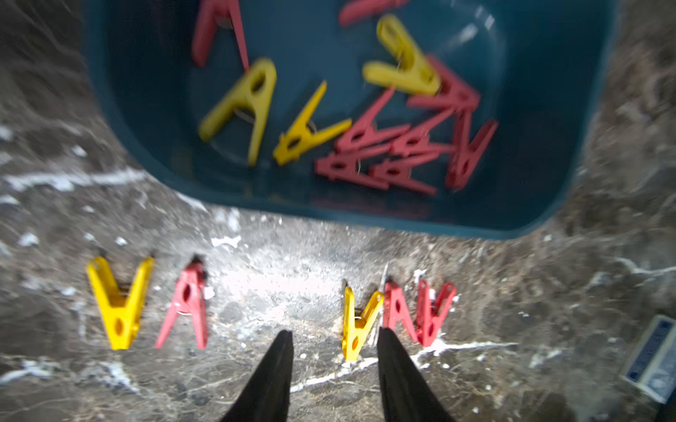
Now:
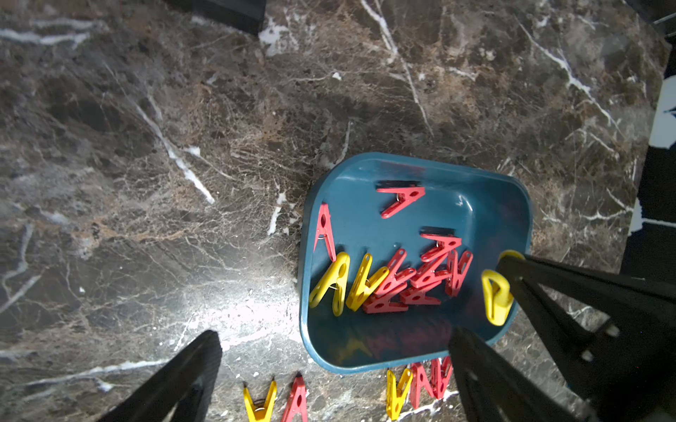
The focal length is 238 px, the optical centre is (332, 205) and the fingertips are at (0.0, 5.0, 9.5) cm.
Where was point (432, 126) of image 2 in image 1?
out of view
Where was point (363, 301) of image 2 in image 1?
[303, 152]
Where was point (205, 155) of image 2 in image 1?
out of view
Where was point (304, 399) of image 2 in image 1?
[199, 296]
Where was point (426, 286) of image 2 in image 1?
[412, 156]
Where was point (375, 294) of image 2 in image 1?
[335, 145]
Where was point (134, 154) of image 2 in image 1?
out of view
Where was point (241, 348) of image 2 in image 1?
[93, 193]
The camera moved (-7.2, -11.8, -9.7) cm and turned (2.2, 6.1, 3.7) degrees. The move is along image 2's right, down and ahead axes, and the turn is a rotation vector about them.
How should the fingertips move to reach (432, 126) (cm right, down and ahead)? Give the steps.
Match in image 1: out of view, so can't triangulate
Depth ≈ 27.4 cm
Right of the camera ≈ 11.6 cm
Down from the camera ≈ -8.6 cm
Offset = (right, down, depth) − fingertips = (11.6, -8.6, 27.4) − (0.0, 5.0, 9.5) = (11.6, -13.6, 17.9) cm
Between the fingers? no
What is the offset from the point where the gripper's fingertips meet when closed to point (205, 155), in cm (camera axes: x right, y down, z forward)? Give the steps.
Match in image 1: out of view, so can't triangulate
Depth ≈ 19.5 cm
Right of the camera ≈ -10.4 cm
Down from the camera ≈ -3.8 cm
Offset = (right, down, depth) − fingertips = (-10.4, -3.8, 19.5) − (0.0, 5.0, 9.5) = (-10.4, -8.8, 10.0) cm
Between the fingers? no
